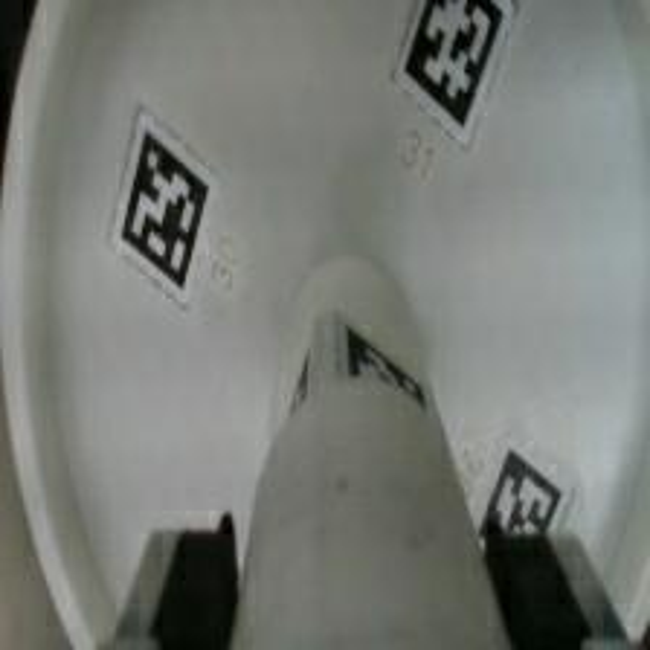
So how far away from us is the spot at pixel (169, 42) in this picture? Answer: About 12.7 centimeters
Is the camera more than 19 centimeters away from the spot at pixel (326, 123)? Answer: No
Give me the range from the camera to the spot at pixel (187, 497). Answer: About 14.9 centimeters
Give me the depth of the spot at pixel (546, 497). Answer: About 14.7 centimeters
